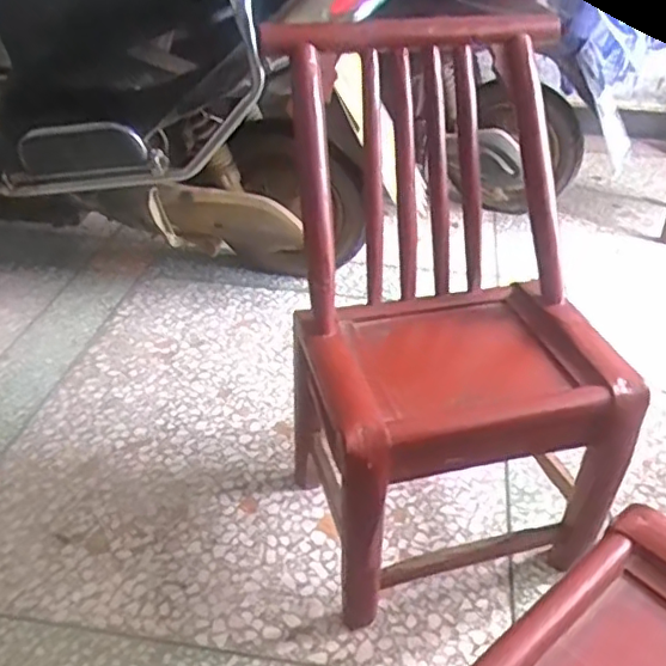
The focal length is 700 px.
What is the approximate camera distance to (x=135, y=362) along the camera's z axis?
1342 millimetres

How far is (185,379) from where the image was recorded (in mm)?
1311

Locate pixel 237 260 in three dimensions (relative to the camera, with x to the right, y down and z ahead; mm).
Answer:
(-226, -172, 1638)

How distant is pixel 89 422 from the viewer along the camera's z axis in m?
1.198

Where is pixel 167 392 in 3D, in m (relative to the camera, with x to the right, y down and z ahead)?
(-0.304, 0.110, 1.280)

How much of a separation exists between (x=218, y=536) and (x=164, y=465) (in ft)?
0.568

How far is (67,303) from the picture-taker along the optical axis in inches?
57.60

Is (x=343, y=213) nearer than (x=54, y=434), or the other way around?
(x=54, y=434)

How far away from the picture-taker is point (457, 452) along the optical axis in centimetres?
79.6

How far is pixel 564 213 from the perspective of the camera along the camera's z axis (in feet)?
6.103

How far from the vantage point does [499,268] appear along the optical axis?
1.671 metres

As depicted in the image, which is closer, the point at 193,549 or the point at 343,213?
the point at 193,549

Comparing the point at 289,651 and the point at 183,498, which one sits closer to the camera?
the point at 289,651

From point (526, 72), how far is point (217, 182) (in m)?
0.681

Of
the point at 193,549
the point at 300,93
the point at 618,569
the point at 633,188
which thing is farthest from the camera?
the point at 633,188

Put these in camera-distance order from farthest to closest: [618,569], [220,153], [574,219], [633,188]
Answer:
[633,188] > [574,219] > [220,153] > [618,569]

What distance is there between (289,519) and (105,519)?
27.3 cm

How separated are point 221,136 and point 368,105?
471 millimetres

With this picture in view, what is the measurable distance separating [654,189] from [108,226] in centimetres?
154.0

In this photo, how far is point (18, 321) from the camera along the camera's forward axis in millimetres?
1443

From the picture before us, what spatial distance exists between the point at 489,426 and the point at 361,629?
13.02 inches

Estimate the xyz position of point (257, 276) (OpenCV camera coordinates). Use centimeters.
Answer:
(-17.6, -13.1, 162.1)

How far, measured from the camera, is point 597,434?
82.4 centimetres
